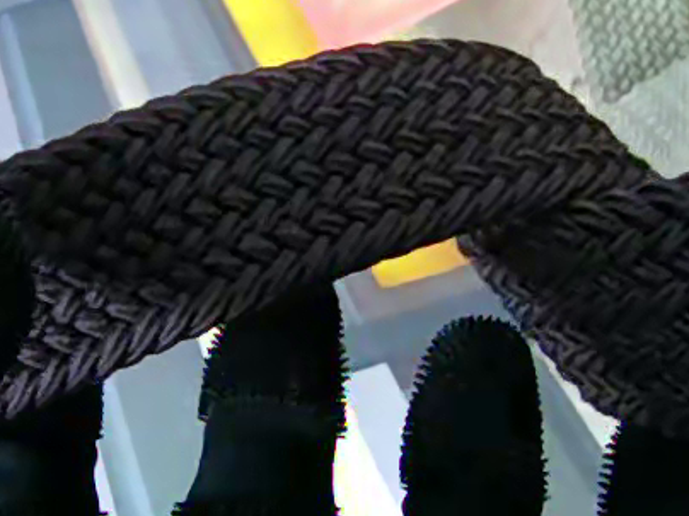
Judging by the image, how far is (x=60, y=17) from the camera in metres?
0.78

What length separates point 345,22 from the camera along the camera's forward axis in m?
0.36

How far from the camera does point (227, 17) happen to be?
758 millimetres

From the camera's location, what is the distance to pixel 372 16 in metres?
0.36
